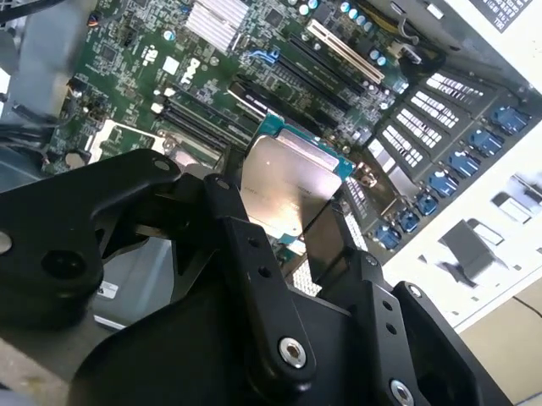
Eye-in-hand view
Is the point at (348, 166) at a shallower depth than the point at (212, 85)? Answer yes or no.
Yes
Is the point at (339, 111) at a shallower depth than the point at (54, 326)? Answer yes or no.
No
Is the point at (305, 43) at a shallower depth than the point at (498, 162)? Answer yes or no.
No
What's the depth to the point at (322, 230) (cm)?
14.6 centimetres
What is the true 3D distance from the point at (498, 162) to the point at (339, 111) (cm)?
16.7 centimetres
